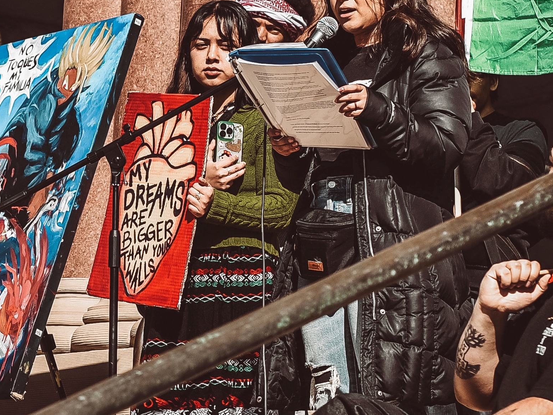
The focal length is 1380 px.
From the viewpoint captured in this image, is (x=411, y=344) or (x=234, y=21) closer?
(x=411, y=344)

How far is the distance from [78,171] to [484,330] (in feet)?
5.75

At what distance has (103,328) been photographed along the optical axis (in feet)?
20.2

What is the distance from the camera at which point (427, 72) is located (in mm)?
4040

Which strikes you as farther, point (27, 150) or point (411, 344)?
point (27, 150)

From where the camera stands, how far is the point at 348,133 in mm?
3792

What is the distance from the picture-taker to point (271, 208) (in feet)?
14.9

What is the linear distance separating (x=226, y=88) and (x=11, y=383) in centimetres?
112

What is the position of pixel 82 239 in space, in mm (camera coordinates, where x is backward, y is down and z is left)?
(-6431, 149, 905)

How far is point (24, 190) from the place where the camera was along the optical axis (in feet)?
15.2

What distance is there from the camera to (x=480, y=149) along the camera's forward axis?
478 cm

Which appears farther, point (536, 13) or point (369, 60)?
point (536, 13)

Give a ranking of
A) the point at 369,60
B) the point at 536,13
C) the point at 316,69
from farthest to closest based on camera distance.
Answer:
the point at 536,13
the point at 369,60
the point at 316,69

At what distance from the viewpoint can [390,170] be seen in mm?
3972

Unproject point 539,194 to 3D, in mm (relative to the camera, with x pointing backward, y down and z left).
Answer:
(-2461, -23, -467)

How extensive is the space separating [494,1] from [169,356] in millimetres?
3877

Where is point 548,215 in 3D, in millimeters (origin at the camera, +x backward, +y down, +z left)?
(-3181, 18, -625)

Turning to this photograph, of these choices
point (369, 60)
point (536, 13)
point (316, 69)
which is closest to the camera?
point (316, 69)

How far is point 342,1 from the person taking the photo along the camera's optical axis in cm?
423

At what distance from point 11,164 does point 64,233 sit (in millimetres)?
556

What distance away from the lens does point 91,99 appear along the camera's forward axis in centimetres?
461

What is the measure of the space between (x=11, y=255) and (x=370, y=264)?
2450 millimetres

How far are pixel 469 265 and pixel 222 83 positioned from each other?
112 centimetres
